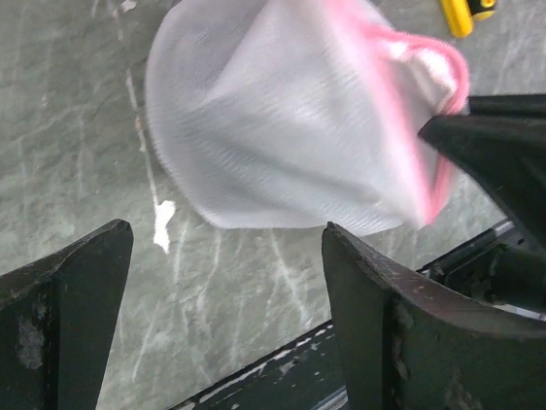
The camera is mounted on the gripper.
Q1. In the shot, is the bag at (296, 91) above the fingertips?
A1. Yes.

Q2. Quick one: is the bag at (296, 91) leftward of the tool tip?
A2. No.

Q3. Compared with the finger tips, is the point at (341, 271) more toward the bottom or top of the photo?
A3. Bottom.

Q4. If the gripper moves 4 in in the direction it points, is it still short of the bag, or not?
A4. No.

